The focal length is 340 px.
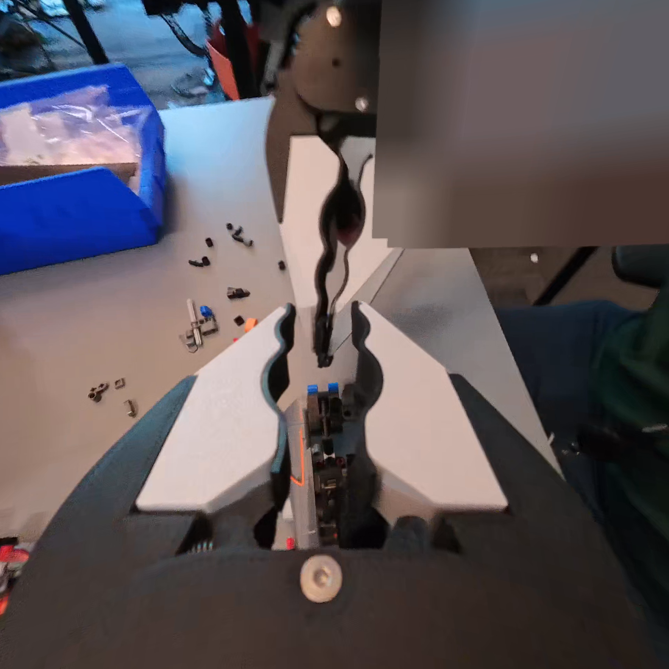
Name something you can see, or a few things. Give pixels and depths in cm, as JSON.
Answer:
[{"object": "blue bin", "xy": [31, 216], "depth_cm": 32.2}, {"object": "small sub-assembly", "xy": [324, 436], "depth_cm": 24.6}]

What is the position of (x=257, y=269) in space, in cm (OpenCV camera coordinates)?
(-8.4, -6.9, 36.7)

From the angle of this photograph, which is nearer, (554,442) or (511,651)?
(511,651)

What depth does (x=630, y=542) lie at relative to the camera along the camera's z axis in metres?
0.26

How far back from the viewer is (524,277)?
1.28m

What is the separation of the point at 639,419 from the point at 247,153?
515mm

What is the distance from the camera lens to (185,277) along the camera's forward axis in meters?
0.36

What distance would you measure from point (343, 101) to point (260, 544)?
0.882 feet

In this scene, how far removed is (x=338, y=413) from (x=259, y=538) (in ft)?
0.34

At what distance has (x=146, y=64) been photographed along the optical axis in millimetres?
2280

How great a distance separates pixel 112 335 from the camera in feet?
1.08

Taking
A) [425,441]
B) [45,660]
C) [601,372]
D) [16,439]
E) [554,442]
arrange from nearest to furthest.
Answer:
[45,660] < [425,441] < [16,439] < [601,372] < [554,442]

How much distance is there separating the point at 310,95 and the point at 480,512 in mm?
174

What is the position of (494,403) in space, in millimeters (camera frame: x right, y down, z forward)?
(130, 57, 282)

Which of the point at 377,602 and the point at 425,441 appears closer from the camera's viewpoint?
the point at 377,602

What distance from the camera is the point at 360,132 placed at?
0.552 ft

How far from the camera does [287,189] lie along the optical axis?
0.16 meters

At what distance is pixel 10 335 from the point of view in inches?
13.15
